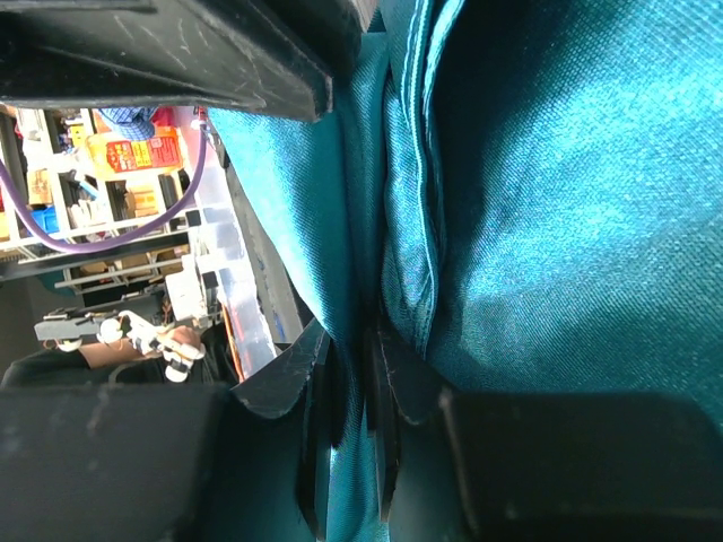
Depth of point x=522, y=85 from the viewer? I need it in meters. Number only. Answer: 0.079
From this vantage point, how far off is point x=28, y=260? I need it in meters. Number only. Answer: 3.438
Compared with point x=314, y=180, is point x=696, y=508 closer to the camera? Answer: Yes.
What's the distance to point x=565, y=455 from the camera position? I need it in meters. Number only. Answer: 0.031
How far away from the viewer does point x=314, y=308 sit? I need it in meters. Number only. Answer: 0.124
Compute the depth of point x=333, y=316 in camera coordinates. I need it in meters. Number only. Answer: 0.122
